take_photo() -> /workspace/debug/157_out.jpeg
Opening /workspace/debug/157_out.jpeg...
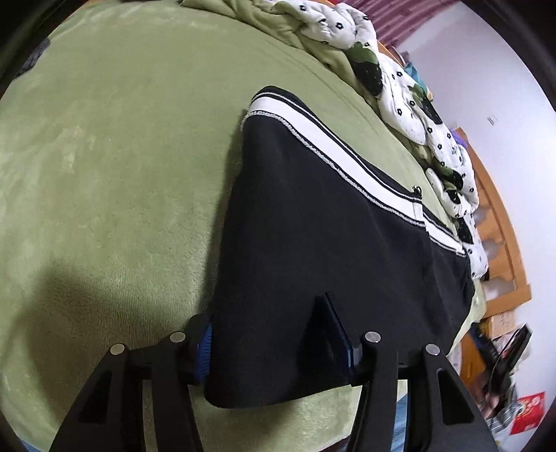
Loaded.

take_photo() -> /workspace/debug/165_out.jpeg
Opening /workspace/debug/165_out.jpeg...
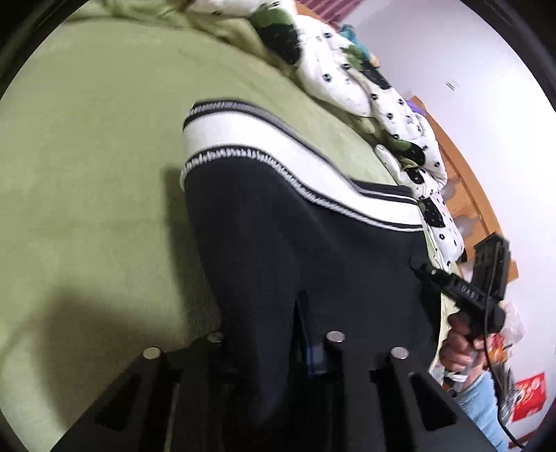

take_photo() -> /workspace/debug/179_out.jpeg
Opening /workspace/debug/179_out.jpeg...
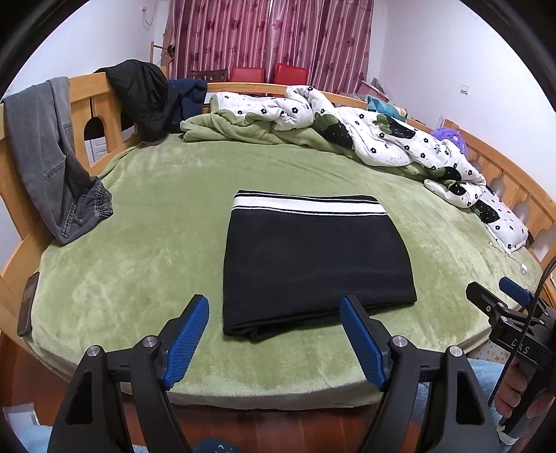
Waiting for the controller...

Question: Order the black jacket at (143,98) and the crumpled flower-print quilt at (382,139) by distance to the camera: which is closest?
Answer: The black jacket

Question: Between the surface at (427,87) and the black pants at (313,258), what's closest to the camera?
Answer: The black pants at (313,258)

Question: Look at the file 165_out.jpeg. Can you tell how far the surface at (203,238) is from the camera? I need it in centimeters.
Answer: 10.0 cm

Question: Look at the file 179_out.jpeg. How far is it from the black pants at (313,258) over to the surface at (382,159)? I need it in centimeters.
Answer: 69.7 cm

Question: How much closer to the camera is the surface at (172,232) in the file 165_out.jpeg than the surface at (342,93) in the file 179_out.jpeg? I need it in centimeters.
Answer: 190.3 cm

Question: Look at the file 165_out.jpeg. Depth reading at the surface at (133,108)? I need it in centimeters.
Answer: 13.8 cm

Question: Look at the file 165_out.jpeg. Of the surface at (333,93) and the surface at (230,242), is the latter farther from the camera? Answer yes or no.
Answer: No

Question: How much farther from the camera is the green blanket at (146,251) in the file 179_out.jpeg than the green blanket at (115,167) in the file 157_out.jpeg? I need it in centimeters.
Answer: 25.0 cm

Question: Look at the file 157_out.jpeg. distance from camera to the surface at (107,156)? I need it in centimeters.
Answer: 9.7 cm

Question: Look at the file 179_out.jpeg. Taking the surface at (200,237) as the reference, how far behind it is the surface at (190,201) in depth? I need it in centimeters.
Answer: 8.5 cm

